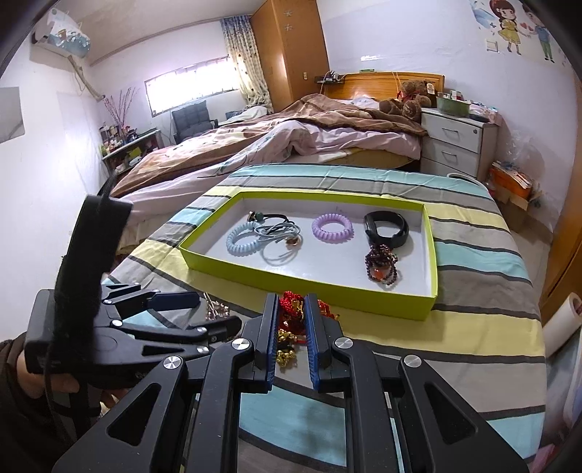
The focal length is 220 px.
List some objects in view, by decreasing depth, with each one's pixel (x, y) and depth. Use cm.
1. black office chair: [193, 120], 227.6 cm
2. brown teddy bear: [414, 94], 105.8 cm
3. white drawer cabinet: [466, 146], 80.5 cm
4. green basket: [449, 106], 79.2 cm
5. light blue coil bracelet: [288, 231], 29.7 cm
6. purple coil hair tie: [347, 232], 26.5 cm
7. black smart band: [398, 239], 22.8 cm
8. green shallow box: [336, 272], 22.7 cm
9. red and gold ornament: [291, 326], 11.7 cm

